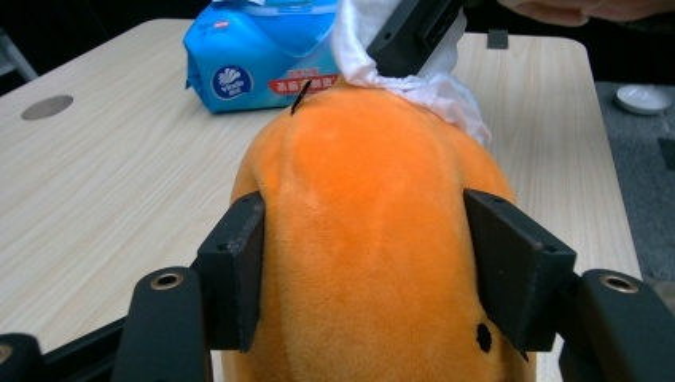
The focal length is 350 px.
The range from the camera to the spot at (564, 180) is 22.5 cm.
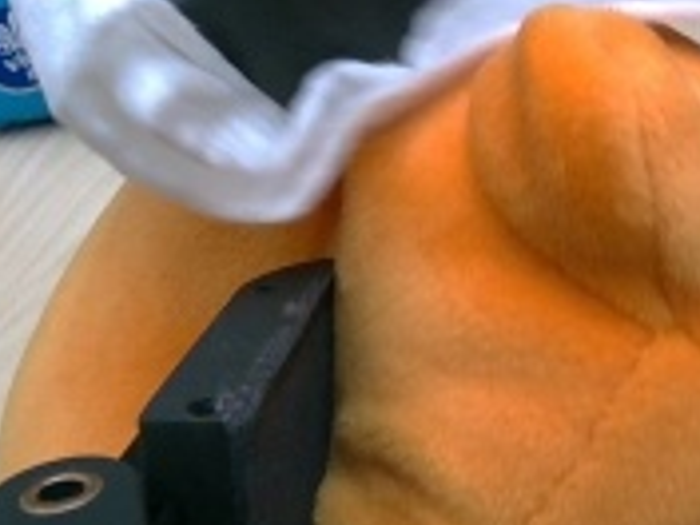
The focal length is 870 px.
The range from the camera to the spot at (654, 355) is 7.5 cm.
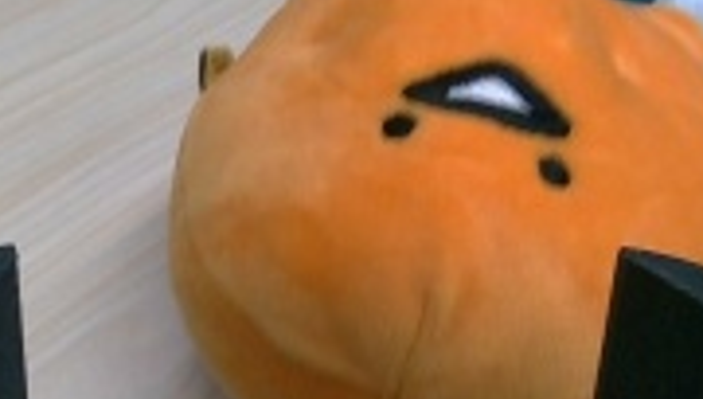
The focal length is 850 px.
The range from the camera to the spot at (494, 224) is 13.9 cm.
